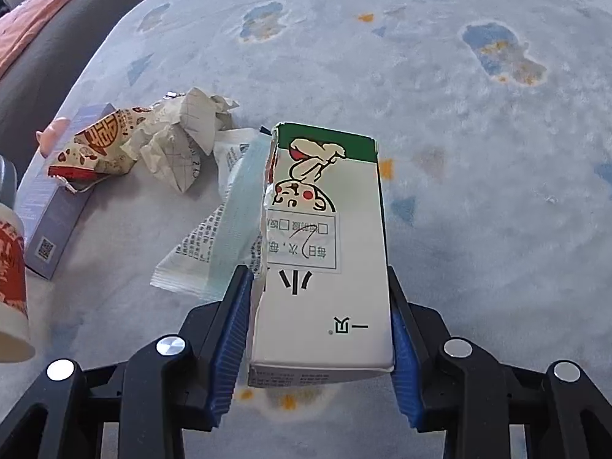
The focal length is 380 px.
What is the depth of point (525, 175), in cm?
18.1
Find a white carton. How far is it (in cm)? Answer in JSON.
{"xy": [322, 326], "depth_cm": 9.3}
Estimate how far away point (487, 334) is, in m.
0.140
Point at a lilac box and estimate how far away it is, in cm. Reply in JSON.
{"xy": [46, 206], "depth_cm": 21.5}
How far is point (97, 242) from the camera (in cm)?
22.6
